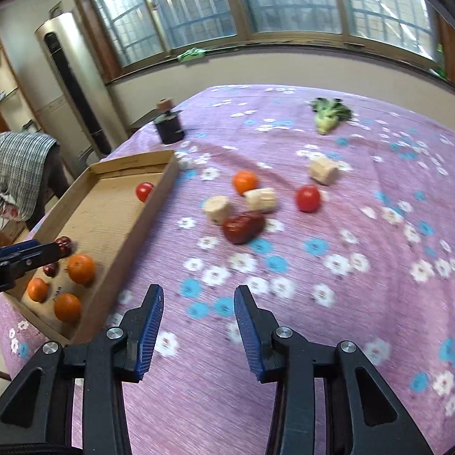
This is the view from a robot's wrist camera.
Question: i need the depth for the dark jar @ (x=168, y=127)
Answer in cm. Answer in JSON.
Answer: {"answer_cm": 41.6}

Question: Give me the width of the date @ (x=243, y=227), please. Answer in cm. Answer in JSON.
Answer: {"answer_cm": 3.1}

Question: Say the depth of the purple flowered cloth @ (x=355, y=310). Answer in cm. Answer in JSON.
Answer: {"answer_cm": 15.0}

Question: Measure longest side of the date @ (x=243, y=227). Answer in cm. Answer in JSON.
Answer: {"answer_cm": 4.7}

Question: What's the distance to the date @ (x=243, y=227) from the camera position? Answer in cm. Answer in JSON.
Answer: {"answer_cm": 21.8}

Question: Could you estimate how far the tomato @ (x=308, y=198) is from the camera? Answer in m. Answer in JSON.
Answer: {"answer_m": 0.218}

